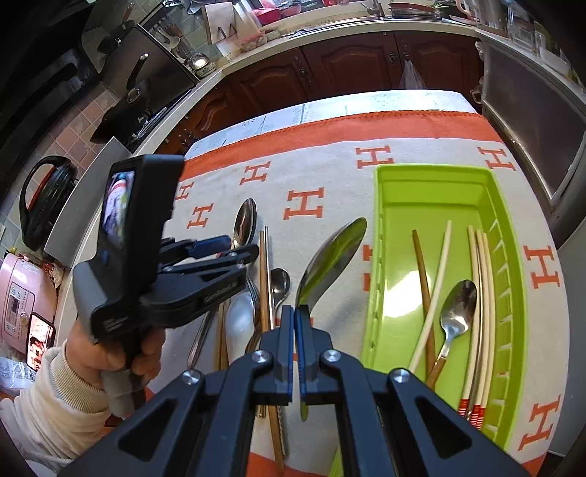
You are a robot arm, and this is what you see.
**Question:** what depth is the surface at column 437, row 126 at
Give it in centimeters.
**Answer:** 23.4

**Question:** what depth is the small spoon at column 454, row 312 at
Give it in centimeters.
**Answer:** 13.0

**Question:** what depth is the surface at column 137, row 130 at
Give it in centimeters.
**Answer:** 59.6

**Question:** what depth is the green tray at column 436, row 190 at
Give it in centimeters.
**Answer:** 17.5

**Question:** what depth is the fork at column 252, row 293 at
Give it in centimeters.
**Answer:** 21.4

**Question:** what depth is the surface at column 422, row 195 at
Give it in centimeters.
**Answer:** 18.5

